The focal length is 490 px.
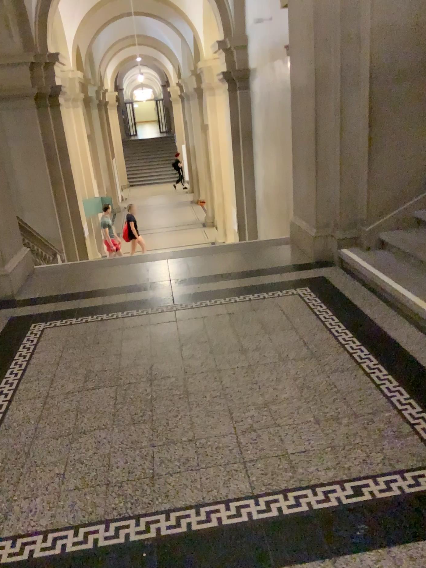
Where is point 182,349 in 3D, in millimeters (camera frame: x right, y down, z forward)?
(-205, 432, 3240)

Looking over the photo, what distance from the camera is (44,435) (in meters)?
2.46

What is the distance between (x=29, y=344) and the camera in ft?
11.5

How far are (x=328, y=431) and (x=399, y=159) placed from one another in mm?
2740

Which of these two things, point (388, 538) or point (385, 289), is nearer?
point (388, 538)

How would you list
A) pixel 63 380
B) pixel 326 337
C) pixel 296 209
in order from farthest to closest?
pixel 296 209, pixel 326 337, pixel 63 380

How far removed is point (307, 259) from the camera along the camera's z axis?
15.1 ft

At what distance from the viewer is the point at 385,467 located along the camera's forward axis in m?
2.05

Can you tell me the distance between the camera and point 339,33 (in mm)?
3954

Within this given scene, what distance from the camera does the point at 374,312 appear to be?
3472 millimetres

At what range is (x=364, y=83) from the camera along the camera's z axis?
3.93 metres

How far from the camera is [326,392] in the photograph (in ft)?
8.56

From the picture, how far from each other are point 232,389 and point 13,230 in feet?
10.1

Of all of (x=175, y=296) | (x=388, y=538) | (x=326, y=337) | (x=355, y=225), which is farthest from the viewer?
(x=355, y=225)

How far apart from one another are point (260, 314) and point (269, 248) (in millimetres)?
1275

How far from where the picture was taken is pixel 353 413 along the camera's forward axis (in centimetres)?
242

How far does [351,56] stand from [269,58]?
3.86 feet

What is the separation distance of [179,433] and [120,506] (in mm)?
496

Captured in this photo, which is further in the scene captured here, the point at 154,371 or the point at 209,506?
the point at 154,371

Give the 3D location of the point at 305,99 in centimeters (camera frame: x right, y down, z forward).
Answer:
(86, -171, 449)

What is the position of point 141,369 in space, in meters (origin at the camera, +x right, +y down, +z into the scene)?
(-0.45, 0.53, 3.03)

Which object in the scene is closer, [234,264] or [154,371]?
[154,371]

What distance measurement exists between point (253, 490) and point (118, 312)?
2220 millimetres
